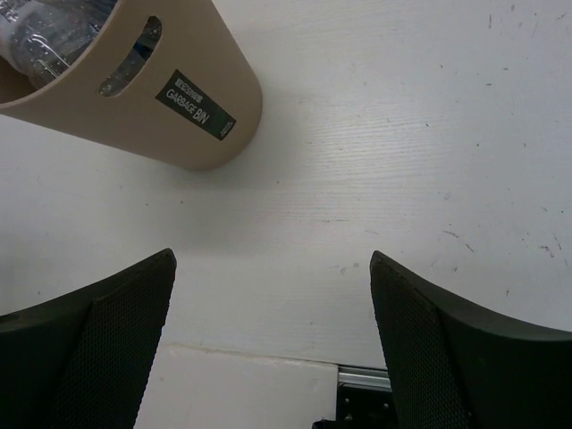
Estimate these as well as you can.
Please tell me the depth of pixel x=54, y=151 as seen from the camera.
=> 0.514 m, roughly.
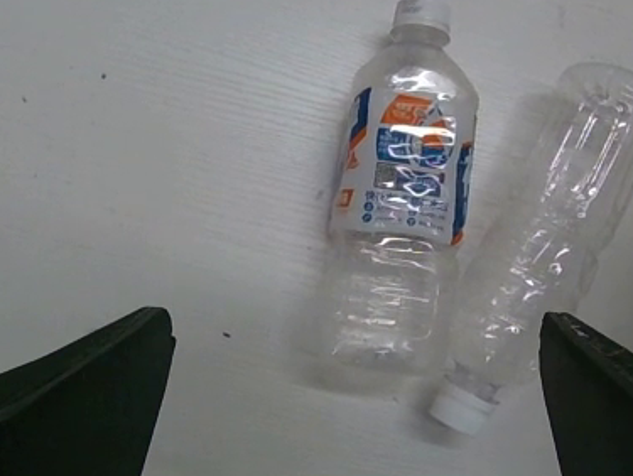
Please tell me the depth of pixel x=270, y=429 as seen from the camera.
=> 0.366 m, roughly.
